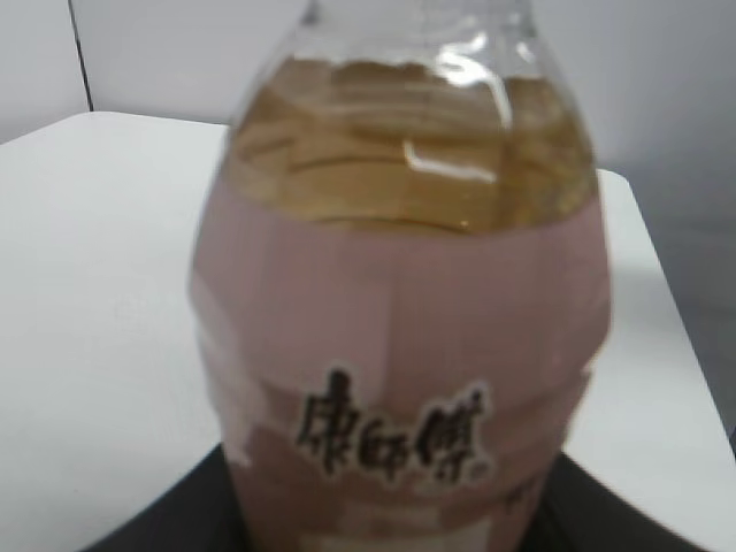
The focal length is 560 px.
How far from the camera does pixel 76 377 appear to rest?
253 mm

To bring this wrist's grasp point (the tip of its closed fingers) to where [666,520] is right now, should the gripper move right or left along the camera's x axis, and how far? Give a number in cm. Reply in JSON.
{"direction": "right", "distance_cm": 10.2}

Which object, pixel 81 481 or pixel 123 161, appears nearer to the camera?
pixel 81 481

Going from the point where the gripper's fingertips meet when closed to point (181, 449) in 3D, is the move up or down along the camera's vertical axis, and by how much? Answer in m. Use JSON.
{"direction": "down", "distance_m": 0.039}

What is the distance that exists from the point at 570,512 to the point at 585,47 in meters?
0.460

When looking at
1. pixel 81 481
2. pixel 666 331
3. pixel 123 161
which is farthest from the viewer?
pixel 123 161

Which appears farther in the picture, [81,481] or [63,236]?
[63,236]

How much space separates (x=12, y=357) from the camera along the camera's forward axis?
0.262m

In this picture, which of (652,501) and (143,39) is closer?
(652,501)

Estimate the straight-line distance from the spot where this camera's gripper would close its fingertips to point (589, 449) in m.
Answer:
0.143

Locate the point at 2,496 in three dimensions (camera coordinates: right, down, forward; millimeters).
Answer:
(-128, 83, 199)

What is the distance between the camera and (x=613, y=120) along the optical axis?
18.88 inches

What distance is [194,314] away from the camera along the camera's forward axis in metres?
0.295

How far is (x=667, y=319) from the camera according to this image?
0.304m

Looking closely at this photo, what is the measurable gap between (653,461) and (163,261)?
27.4 cm

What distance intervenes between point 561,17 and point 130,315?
0.389 m

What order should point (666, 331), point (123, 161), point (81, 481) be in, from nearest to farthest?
point (81, 481), point (666, 331), point (123, 161)

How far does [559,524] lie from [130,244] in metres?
0.338

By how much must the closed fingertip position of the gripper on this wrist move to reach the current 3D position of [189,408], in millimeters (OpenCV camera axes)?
(-78, 28, 120)

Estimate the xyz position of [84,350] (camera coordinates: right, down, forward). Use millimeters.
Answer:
(-134, 44, 269)

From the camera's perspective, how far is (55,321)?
28.7 cm

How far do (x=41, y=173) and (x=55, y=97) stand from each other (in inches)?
6.39

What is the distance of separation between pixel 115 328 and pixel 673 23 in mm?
441

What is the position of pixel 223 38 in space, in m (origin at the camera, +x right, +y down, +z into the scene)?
(-0.134, -0.203, 0.528)

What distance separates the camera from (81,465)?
21.2cm

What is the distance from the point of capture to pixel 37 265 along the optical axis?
33.3cm

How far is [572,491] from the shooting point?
0.257 feet
